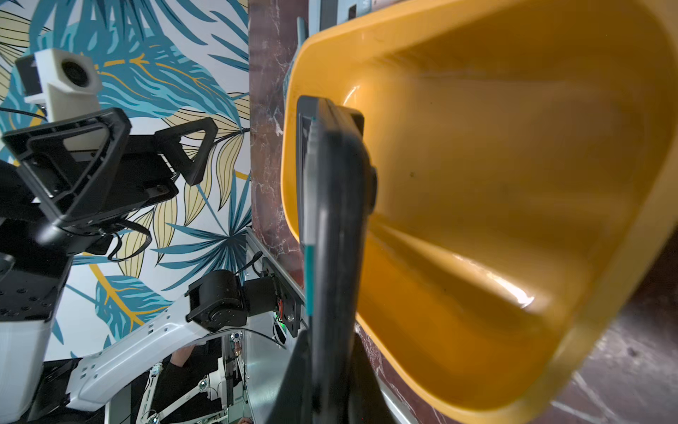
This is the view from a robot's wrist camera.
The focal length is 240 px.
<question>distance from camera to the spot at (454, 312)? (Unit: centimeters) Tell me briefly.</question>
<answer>The camera is separated from the spot at (454, 312) by 15.6 cm.</answer>
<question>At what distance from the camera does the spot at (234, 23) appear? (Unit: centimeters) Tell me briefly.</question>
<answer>The estimated depth of the spot at (234, 23) from the camera is 62.8 cm.</answer>
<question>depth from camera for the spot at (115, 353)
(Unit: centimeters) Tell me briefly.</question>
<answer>The camera sees the spot at (115, 353) at a depth of 37.2 cm.</answer>
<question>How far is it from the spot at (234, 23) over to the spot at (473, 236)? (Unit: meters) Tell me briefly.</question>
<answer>Measured point to point, the spot at (234, 23) and the spot at (473, 236) are 0.757 m apart.</answer>
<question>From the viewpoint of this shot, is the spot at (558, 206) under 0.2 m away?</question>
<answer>Yes</answer>
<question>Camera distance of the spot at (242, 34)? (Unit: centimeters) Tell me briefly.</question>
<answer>Measured from the camera, the spot at (242, 34) is 64.2 cm away.</answer>
